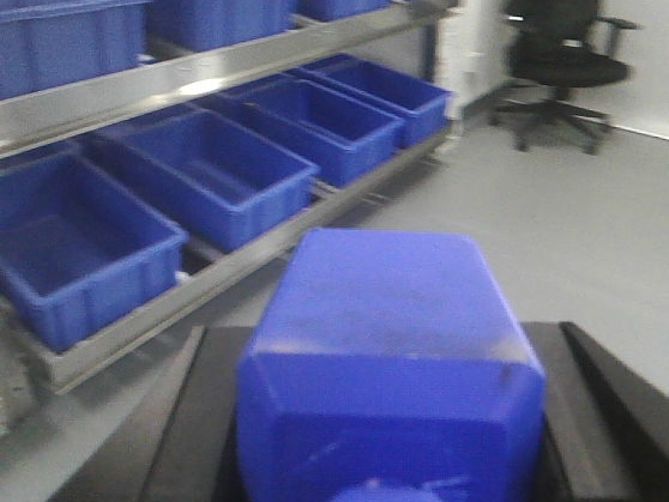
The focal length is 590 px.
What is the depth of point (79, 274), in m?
1.34
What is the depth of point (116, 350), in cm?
119.3
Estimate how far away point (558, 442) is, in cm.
7.9
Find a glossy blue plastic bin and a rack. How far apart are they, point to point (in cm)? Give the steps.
Glossy blue plastic bin: pixel (390, 373), depth ≈ 7.5 cm
Rack: pixel (36, 120), depth ≈ 89.0 cm
Difference in the image plane ≈ 53.5 cm
Depth difference = 89.0 - 7.5 = 81.5 cm
Distance = √(difference in the image plane² + depth difference²) = √(53.5² + 81.5²) = 97.5 cm
